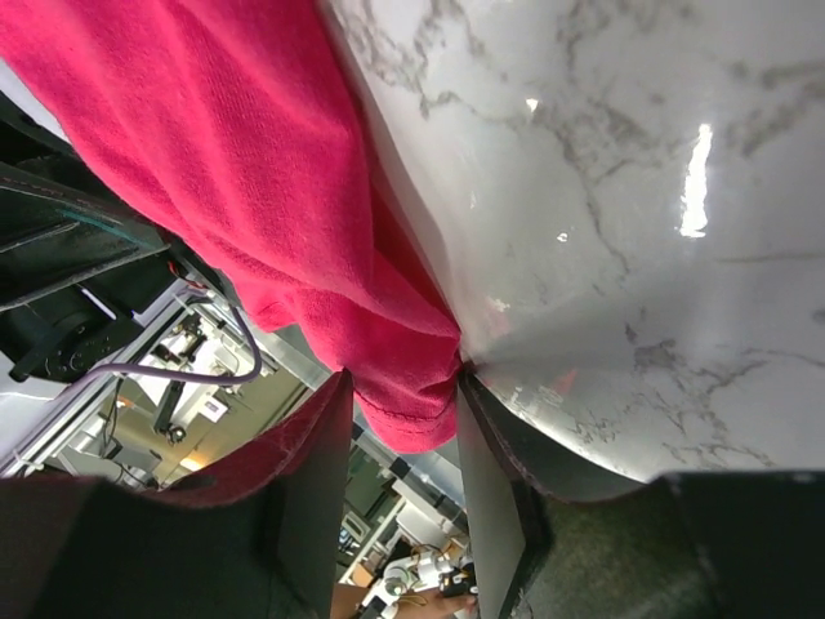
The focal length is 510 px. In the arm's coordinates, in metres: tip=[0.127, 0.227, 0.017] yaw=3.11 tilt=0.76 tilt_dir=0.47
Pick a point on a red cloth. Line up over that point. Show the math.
Red cloth: pixel (208, 108)
Going straight down, the gripper lands at: (403, 380)
Offset right in the picture ≈ -0.035 m
Offset up in the picture ≈ 0.089 m
Picture right, in the arm's axes = (cos(yaw), sin(yaw)) = (cos(3.11), sin(3.11)) = (-1.000, 0.032)
Picture up, in the arm's axes = (-sin(yaw), cos(yaw)) = (-0.032, -1.000)
Move = offset right * picture right + offset up * picture up = -0.035 * (-1.000, 0.032) + 0.089 * (-0.032, -1.000) = (0.032, -0.090) m
New position = tip + move = (0.127, 0.227) + (0.032, -0.090) = (0.159, 0.137) m
Distance to move = sqrt(0.032^2 + (-0.090)^2) = 0.096 m
Lined up before the move (within 0.02 m)? 0.096 >= 0.02, so no
